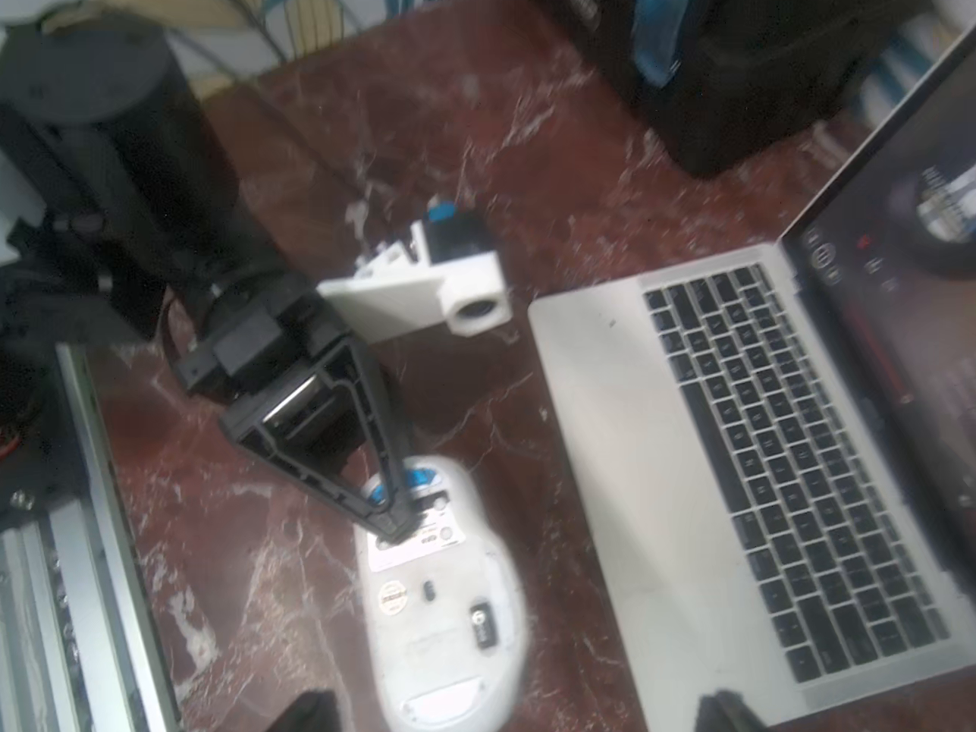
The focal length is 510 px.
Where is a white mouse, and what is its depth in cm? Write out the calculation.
Position in the image: (437, 585)
Edges: (364, 617), (522, 591)
Apparent size = sqrt((522 - 364)**2 + (617 - 591)**2) = 160 px
Real size ~ 6.4 cm
Depth = focal length * real size / apparent size = 510 * 6.4 / 160 = 20.4 cm
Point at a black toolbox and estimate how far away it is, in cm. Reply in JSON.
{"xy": [781, 41], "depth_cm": 35.7}
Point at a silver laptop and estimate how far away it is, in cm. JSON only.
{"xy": [908, 426], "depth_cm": 34.3}
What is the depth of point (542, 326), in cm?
40.6
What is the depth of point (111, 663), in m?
0.33
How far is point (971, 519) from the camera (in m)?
0.31
